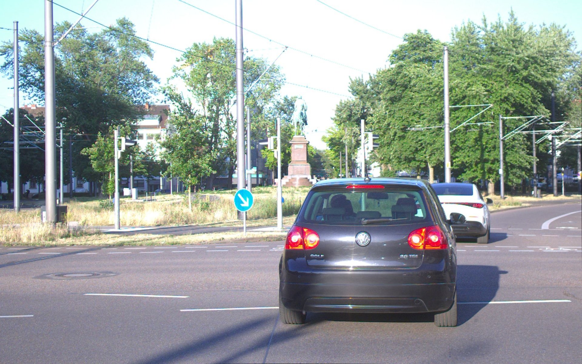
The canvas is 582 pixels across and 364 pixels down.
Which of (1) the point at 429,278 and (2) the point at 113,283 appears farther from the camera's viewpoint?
(2) the point at 113,283

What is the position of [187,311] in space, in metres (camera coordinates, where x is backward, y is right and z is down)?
(-11.68, -1.14, 1.48)

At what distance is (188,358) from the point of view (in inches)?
336

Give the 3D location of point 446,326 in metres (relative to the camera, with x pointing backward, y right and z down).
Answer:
(-9.52, 1.44, 1.35)

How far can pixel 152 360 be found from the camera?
8.51 meters

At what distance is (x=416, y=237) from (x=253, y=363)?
197 cm

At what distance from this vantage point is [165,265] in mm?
17973

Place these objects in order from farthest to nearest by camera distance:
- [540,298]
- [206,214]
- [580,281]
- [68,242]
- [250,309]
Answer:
[206,214] > [68,242] > [580,281] > [540,298] > [250,309]

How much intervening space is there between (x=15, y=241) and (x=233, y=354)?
18.1 m

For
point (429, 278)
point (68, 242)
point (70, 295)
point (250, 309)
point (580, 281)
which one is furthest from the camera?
point (68, 242)

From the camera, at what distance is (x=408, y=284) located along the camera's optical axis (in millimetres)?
9139

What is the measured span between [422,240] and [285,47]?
33552mm

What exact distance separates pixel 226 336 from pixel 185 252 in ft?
39.7

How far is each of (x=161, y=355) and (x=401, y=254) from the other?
2267mm

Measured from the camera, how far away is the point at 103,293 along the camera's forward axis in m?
13.8

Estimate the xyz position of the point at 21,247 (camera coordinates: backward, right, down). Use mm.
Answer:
(-24064, -6189, 1589)

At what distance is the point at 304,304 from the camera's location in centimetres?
941

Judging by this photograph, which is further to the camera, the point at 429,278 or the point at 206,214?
the point at 206,214

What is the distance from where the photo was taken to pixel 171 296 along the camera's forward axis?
13.1 meters

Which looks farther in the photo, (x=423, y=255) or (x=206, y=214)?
(x=206, y=214)

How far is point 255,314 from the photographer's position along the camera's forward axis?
11254mm

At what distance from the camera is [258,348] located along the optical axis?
356 inches

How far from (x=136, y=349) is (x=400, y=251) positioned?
8.09 feet
